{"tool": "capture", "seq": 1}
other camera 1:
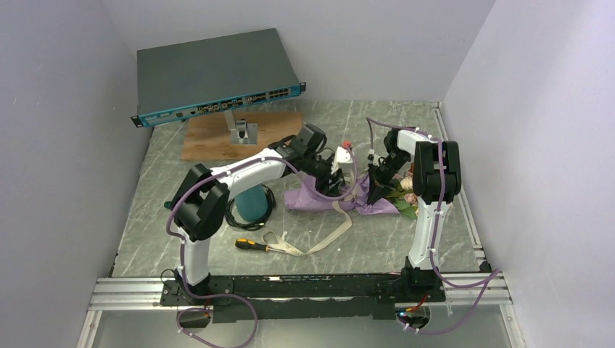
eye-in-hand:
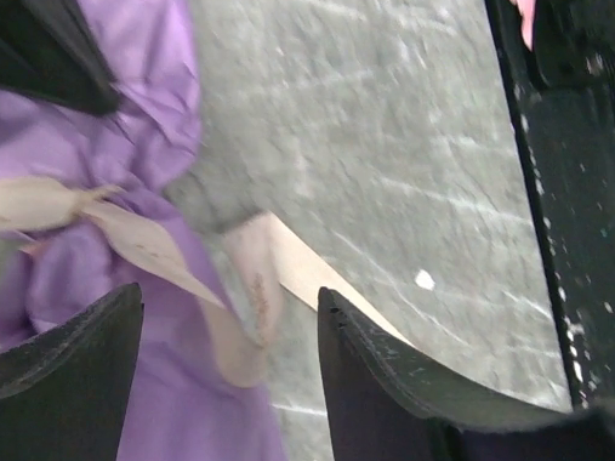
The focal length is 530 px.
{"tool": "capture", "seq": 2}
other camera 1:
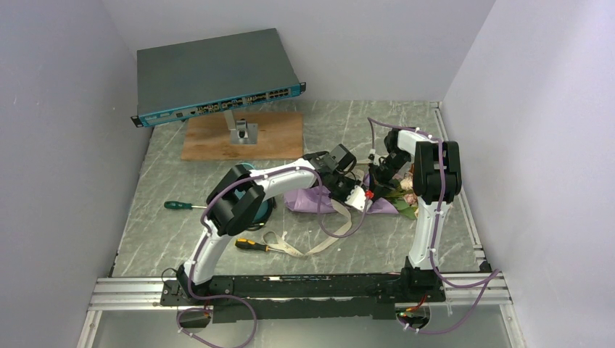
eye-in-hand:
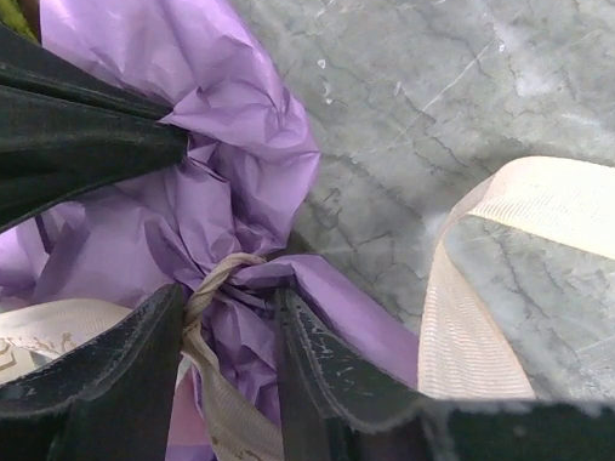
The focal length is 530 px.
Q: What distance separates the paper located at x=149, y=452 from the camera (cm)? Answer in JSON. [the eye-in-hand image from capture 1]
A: {"value_cm": 22.4}
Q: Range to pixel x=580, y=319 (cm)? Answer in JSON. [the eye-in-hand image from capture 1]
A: {"value_cm": 31.1}
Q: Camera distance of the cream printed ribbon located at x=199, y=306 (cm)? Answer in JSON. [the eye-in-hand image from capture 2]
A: {"value_cm": 14.4}
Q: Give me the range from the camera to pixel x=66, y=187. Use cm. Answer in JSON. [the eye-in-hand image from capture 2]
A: {"value_cm": 15.6}
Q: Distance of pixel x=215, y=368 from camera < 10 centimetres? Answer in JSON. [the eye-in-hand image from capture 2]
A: {"value": false}
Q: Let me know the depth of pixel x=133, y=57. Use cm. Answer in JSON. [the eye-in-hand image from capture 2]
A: {"value_cm": 15.7}
